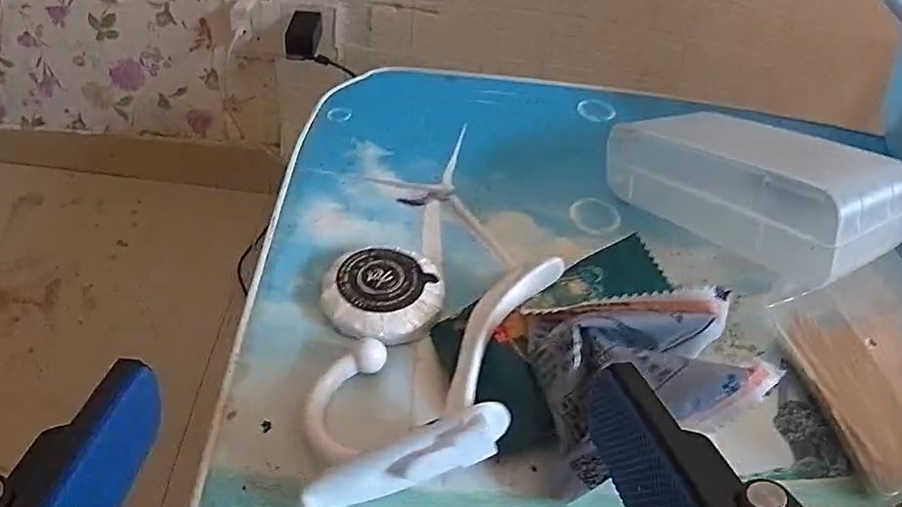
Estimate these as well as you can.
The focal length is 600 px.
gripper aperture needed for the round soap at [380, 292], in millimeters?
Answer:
Around 38 millimeters, I'd say.
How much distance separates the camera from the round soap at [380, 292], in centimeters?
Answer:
Somewhere near 18.3 centimeters.
